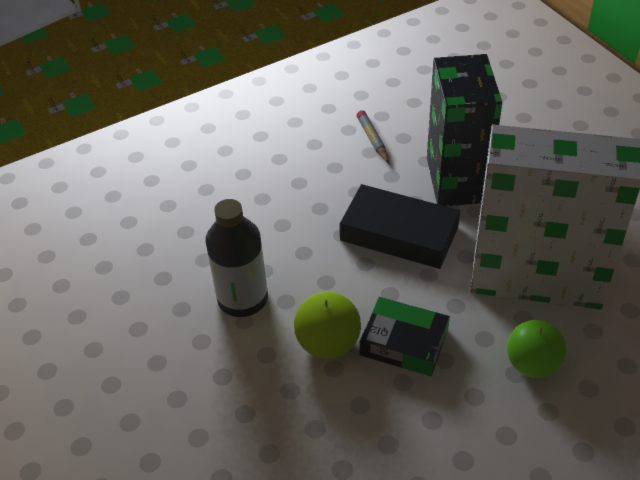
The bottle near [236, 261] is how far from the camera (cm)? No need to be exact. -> 99 cm.
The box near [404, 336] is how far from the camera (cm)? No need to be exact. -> 101 cm.
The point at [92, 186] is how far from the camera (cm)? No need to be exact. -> 123 cm.
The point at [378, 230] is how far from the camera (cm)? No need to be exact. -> 111 cm.
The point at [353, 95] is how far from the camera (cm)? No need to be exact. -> 133 cm.
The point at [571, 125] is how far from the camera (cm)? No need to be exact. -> 127 cm.
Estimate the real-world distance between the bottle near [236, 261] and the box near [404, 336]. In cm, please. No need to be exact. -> 20 cm.
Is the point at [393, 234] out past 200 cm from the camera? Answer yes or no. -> No.
